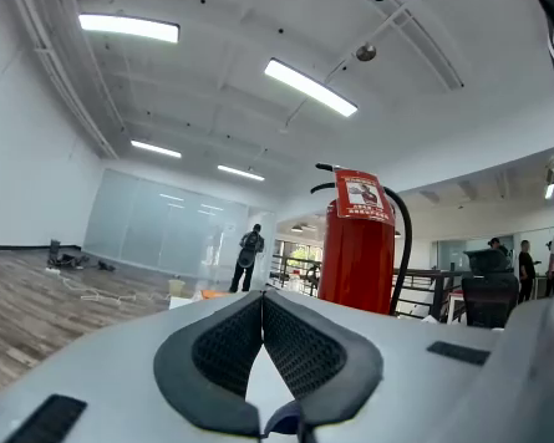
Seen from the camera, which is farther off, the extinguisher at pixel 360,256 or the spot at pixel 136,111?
The spot at pixel 136,111 is the more distant one.

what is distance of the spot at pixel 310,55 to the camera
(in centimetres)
Somewhere near 204.4 centimetres.

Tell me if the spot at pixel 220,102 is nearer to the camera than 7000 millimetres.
yes

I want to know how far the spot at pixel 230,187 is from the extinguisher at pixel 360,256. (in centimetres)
About 565.2 centimetres, straight-line.

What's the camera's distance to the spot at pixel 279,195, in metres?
Approximately 6.305 metres.

